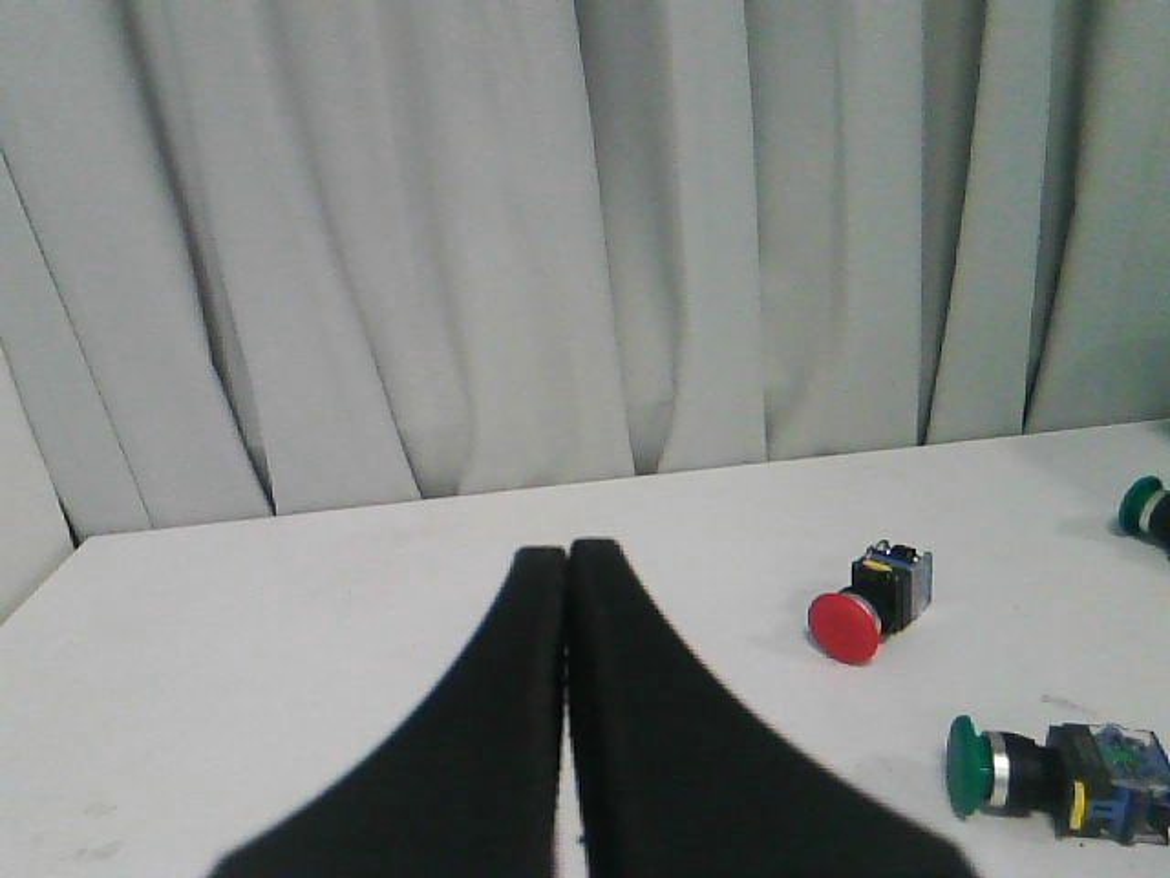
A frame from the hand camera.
Do you know how wide the red button at (847, 630) is? [cm] Number only. 3.9
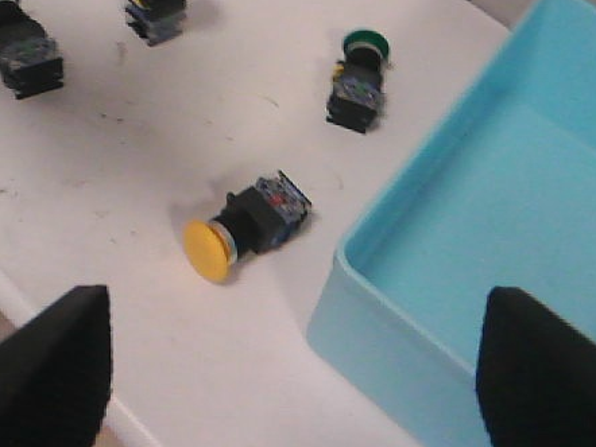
Do you know how wide the yellow button at (206, 249) is? [cm] Number only. 3.6
